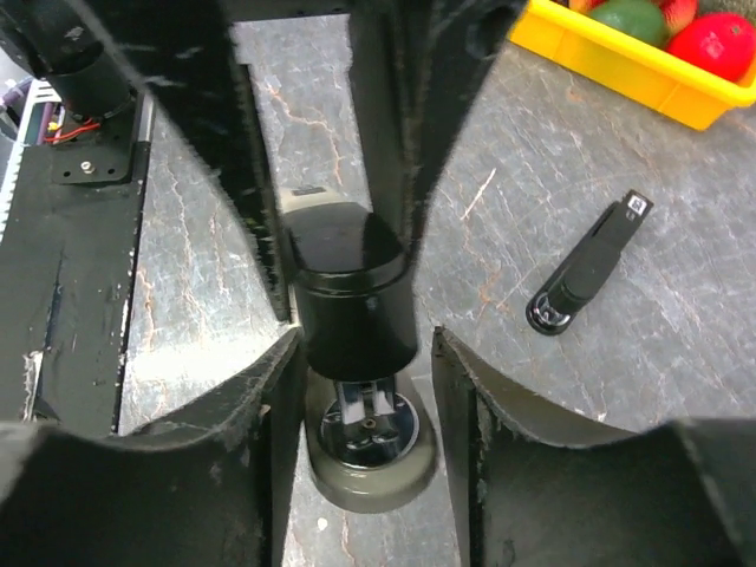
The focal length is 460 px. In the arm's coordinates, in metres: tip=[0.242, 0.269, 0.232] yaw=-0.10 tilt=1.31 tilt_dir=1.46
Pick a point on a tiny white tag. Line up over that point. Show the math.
Tiny white tag: at (638, 204)
Going straight down, the gripper lands at: (369, 340)
Offset right in the image ≈ 0.238 m
Offset up in the image ≈ 0.176 m
Image right, in the arm's axes = (cos(yaw), sin(yaw)) = (cos(-0.10), sin(-0.10)) = (0.995, -0.100)
Image up, in the arm's axes = (-sin(yaw), cos(yaw)) = (0.100, 0.995)
Move = offset right × image right + offset up × image up = 0.238 × (0.995, -0.100) + 0.176 × (0.100, 0.995) = (0.254, 0.151) m
Target = tip + move = (0.242, 0.269) + (0.254, 0.151) = (0.496, 0.420) m
Distance to move = √(0.254² + 0.151²) = 0.295 m
Lined up before the move (within 0.02 m)? 0.295 ≥ 0.02, so no
